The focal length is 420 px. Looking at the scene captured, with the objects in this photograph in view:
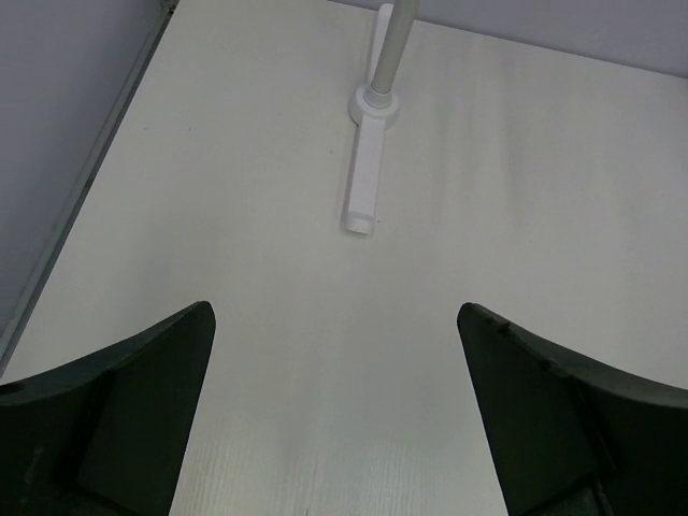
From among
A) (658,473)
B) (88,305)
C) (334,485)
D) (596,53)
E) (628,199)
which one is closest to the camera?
(658,473)

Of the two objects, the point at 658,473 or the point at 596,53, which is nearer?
the point at 658,473

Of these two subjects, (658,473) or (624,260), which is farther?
(624,260)

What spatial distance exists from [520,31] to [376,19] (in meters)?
0.223

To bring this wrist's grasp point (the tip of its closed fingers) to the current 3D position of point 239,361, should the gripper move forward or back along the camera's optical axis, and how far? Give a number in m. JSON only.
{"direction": "forward", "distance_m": 0.243}

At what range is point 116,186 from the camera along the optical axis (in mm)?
449

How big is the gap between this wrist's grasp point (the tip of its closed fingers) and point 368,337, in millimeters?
275

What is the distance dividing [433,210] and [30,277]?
16.91 inches

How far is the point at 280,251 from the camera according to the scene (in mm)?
443

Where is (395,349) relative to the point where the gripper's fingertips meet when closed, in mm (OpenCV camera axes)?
(51, 68, 267)

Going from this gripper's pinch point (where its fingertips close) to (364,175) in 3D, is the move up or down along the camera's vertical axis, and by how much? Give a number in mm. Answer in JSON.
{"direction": "up", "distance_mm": 117}

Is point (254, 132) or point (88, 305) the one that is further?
point (254, 132)

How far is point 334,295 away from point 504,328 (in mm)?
319

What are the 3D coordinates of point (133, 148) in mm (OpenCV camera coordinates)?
(-240, -128, 471)

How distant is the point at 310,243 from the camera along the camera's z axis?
0.451 meters

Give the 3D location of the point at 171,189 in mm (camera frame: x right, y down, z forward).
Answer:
(-190, -79, 456)

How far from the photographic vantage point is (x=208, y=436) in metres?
0.363

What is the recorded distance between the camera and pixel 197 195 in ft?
1.501

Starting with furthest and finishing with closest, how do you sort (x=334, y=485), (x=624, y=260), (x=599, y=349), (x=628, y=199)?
(x=628, y=199) → (x=624, y=260) → (x=599, y=349) → (x=334, y=485)

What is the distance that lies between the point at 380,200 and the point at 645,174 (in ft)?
1.232

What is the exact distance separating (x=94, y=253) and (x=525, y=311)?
452mm

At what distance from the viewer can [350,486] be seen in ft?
1.187

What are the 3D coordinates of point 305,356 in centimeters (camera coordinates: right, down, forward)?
(-3.8, 9.1, 40.2)

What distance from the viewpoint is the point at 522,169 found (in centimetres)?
53.4

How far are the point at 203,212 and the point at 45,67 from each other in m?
0.203

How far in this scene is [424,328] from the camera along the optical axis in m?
0.429

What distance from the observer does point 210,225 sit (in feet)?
1.460
